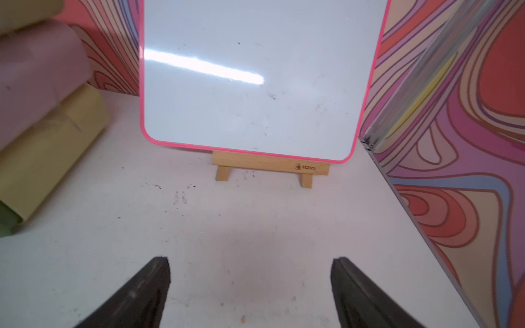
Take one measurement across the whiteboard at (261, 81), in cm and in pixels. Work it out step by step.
True size ≈ 34.9 cm
Endpoints: (140, 81), (369, 81)
Size in pixels = 369 − 140 = 229 px
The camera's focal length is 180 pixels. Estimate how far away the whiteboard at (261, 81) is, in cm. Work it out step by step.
Distance = focal length × true size / size in pixels = 180 × 34.9 / 229 = 27.4 cm
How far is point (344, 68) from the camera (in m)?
0.29
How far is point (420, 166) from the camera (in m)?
0.40
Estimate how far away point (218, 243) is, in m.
0.24
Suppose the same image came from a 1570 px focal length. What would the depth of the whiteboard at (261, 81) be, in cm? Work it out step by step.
Distance = focal length × true size / size in pixels = 1570 × 34.9 / 229 = 239.3 cm
